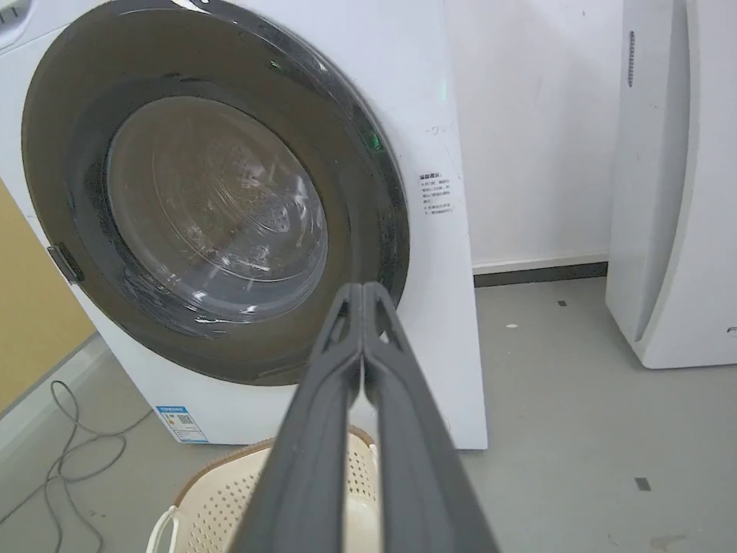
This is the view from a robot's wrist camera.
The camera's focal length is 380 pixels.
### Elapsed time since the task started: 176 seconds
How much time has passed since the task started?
176 seconds.

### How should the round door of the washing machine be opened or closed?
Gently swing it by its edge.

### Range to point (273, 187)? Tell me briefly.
About 18.7 inches.

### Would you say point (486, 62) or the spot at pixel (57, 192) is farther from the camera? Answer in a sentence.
Point (486, 62) is the farther one.

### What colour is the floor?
Grey.

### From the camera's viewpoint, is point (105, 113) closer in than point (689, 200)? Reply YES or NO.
YES

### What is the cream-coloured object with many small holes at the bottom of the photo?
It is a basket with a brown rim.

